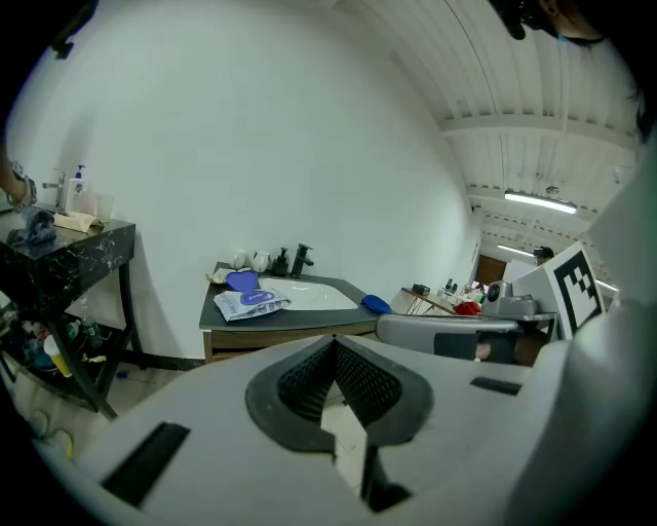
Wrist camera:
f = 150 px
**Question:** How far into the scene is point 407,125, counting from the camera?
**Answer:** 104.5 cm

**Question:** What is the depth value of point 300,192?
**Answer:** 76.1 cm

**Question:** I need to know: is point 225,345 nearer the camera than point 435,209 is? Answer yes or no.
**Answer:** yes

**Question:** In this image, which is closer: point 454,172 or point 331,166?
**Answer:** point 331,166

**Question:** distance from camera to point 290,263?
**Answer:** 84.3 cm

